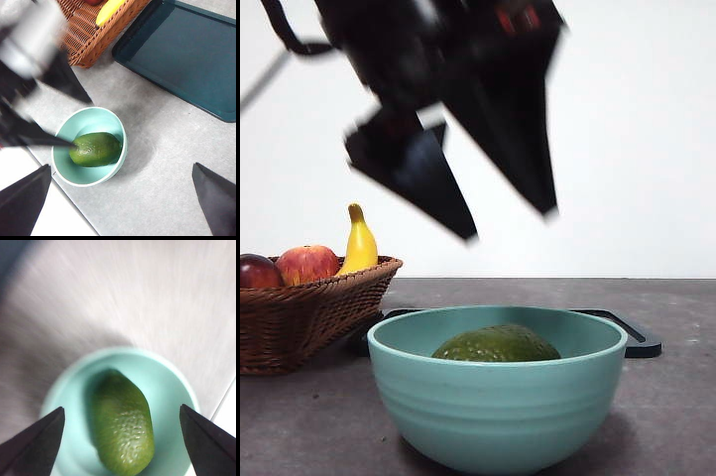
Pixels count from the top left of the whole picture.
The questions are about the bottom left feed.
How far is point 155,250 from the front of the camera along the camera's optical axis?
0.249 meters

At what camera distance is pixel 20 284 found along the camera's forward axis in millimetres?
218

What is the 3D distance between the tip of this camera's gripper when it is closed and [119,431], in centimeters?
5.5

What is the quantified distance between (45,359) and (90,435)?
0.085m

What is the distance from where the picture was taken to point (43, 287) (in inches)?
8.74

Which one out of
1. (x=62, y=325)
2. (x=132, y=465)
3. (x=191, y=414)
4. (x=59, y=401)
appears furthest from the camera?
(x=62, y=325)

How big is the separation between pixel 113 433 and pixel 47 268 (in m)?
0.170

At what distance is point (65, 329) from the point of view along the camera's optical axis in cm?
22.3

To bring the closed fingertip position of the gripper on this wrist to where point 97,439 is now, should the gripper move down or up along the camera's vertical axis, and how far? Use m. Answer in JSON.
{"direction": "down", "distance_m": 0.036}

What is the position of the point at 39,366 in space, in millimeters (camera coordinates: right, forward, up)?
(-74, 216, -8)

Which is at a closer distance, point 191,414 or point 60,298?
point 191,414

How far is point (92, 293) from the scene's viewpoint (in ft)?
0.760

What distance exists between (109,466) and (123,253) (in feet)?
0.684

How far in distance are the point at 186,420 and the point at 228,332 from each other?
18.8 cm

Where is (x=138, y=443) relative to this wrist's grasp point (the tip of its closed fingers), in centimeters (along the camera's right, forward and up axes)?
(1.2, 5.0, -3.6)

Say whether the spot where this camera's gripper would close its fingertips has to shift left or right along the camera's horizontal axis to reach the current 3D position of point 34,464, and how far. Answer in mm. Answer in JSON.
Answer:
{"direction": "left", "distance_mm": 37}

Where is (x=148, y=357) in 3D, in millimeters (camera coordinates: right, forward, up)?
(25, 181, 0)

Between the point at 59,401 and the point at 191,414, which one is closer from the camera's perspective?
the point at 191,414

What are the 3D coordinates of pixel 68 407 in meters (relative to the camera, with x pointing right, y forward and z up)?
(-0.044, 0.201, -0.044)

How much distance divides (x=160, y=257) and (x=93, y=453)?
0.220 meters

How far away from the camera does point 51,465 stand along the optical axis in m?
0.106

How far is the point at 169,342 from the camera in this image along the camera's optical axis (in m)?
0.244

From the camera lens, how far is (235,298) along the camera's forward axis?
265mm

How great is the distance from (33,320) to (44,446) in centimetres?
14.9

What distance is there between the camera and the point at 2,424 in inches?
8.04

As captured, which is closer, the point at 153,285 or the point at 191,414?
the point at 191,414

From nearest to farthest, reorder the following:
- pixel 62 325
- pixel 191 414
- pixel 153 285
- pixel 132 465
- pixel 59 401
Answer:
pixel 191 414 → pixel 132 465 → pixel 59 401 → pixel 62 325 → pixel 153 285
